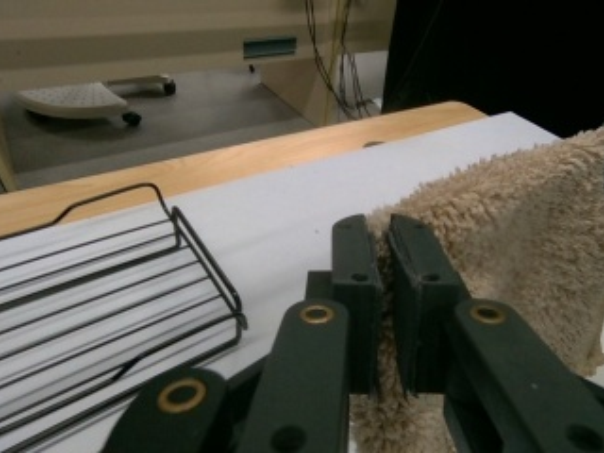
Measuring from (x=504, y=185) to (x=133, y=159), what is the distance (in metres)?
1.582

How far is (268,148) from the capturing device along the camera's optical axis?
0.518 m

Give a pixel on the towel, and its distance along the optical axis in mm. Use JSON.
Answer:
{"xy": [512, 246], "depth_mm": 119}

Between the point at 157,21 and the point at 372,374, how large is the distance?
4.604ft

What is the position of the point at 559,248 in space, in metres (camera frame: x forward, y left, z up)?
(0.126, -0.084, -0.007)

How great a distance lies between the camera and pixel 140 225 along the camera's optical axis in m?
0.367

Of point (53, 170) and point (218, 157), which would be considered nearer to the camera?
point (218, 157)

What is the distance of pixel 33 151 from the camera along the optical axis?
151.8 centimetres

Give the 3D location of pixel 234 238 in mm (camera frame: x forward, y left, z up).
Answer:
(362, 57, -11)

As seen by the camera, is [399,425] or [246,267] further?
[246,267]

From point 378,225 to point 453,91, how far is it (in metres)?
1.589

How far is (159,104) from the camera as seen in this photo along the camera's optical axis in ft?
6.157

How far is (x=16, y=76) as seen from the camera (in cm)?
116.4

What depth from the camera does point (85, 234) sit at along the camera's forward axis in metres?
0.356

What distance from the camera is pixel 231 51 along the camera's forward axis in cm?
142.2

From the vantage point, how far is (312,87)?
5.728ft

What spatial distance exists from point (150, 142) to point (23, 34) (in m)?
0.554

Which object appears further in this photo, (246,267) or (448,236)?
(246,267)
